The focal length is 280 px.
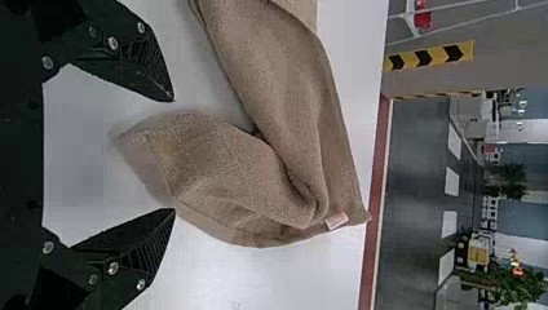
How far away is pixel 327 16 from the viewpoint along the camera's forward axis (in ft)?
1.379

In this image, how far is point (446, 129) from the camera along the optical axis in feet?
18.314

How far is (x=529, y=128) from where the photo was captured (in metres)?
10.942

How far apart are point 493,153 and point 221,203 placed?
14.814 m

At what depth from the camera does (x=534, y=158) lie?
11.064 m

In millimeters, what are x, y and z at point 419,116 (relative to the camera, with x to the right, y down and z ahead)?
(2013, -527, 3984)

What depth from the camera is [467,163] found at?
8306 mm

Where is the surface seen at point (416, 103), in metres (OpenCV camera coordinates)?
(1.907, -0.687, 3.845)

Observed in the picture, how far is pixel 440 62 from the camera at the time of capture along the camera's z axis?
195.5 centimetres

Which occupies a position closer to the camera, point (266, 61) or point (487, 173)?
point (266, 61)

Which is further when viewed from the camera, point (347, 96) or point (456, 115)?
point (456, 115)

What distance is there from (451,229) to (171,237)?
7.672m

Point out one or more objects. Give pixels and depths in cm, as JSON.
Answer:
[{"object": "small pale tag", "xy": [336, 220], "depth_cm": 32.1}]

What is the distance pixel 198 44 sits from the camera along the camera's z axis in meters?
0.261

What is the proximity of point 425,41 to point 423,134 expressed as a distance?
8.326ft

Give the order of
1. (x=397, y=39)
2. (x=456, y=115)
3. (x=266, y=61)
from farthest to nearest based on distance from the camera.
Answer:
(x=456, y=115), (x=397, y=39), (x=266, y=61)

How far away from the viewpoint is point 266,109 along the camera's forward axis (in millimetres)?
287

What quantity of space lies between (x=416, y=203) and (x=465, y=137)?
14.789ft
